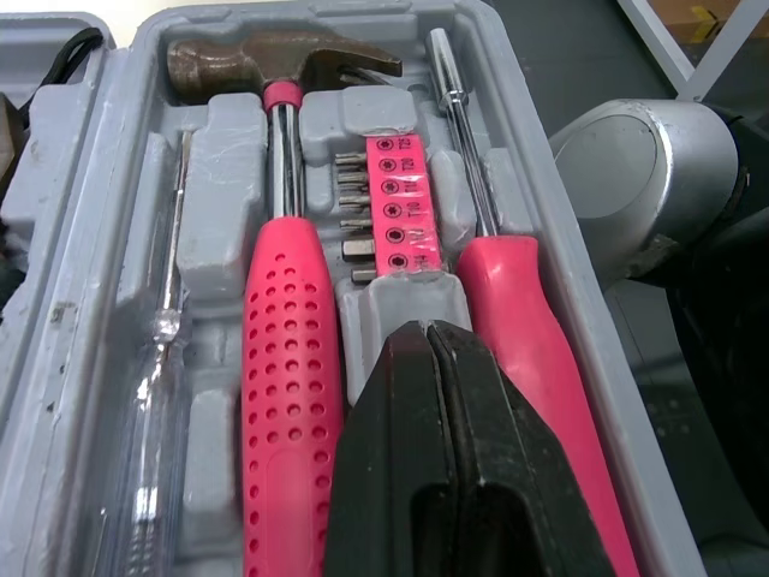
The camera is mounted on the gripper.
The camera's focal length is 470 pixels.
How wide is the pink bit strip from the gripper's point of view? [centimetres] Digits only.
1.6
